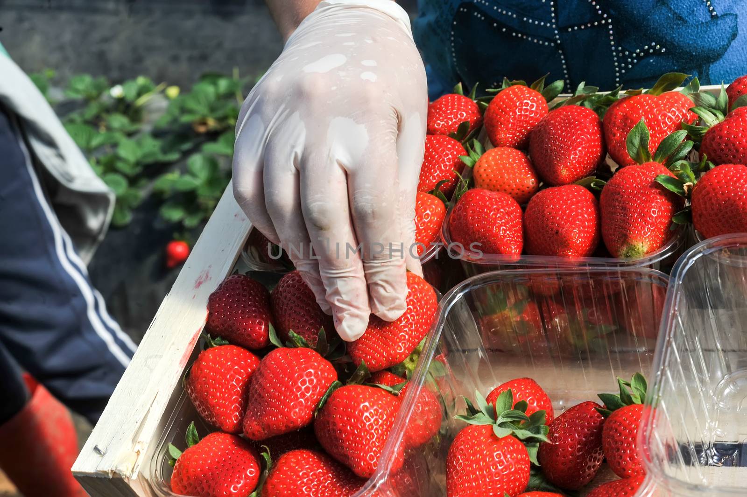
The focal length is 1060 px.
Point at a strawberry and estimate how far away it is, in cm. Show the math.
Pixel: (623, 427)
Edges: (621, 477), (627, 381)
Span in the image = sqrt((627 - 621)**2 + (477 - 381)**2) = 96 px
True span ~ 4.8 cm
Depth = focal length * true span / span in the image = 1060 * 4.8 / 96 = 53.0 cm
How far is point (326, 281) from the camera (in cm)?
57.7
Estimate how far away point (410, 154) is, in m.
0.605
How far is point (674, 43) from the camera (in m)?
0.686
